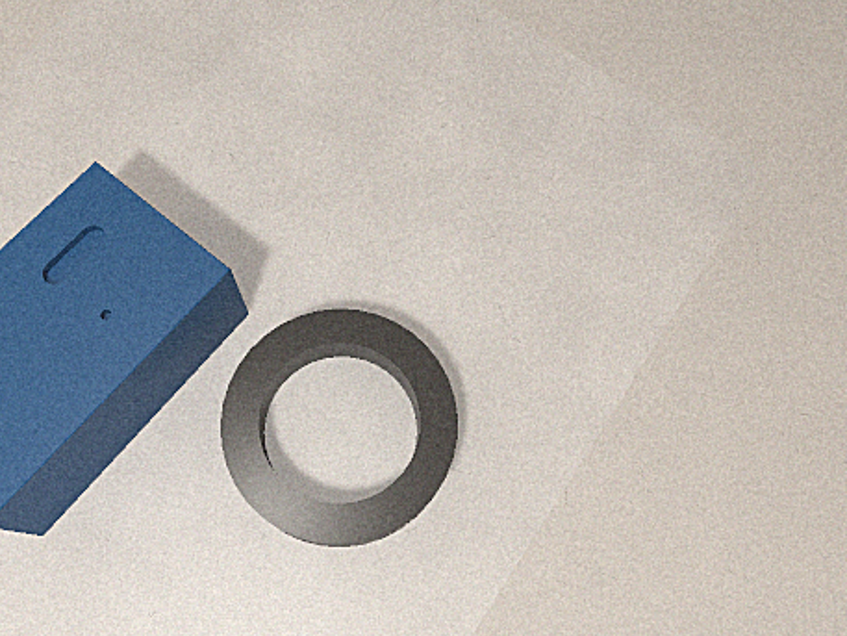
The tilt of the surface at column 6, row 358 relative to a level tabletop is 0°.
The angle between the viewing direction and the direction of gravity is 19°.
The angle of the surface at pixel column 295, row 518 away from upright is 90°.
